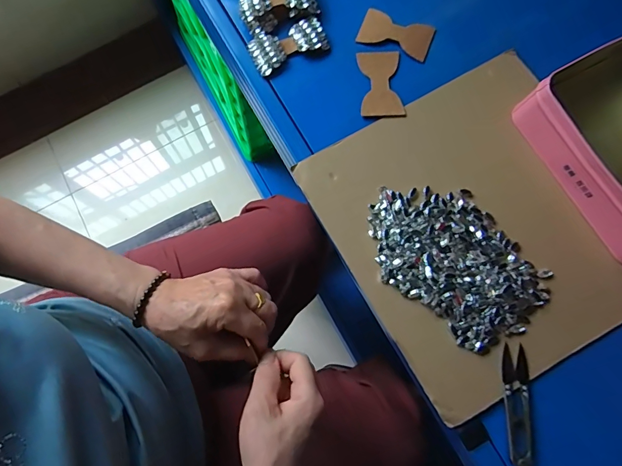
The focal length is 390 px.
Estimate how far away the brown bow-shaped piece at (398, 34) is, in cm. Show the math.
Endpoints: (361, 24), (431, 45)
Real size ≈ 8.4 cm
Size in the image = sqrt((431 - 361)^2 + (45 - 24)^2) = 73 px
Depth = focal length * real size / size in the image = 390 * 8.4 / 73 = 44.9 cm
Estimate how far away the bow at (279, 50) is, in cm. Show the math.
Endpoints: (252, 60), (323, 29)
Real size ≈ 8.9 cm
Size in the image = sqrt((323 - 252)^2 + (60 - 29)^2) = 77 px
Depth = focal length * real size / size in the image = 390 * 8.9 / 77 = 45.1 cm
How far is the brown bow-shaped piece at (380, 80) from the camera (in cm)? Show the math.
Endpoints: (377, 51), (383, 118)
Real size ≈ 7.5 cm
Size in the image = sqrt((383 - 377)^2 + (118 - 51)^2) = 67 px
Depth = focal length * real size / size in the image = 390 * 7.5 / 67 = 43.7 cm
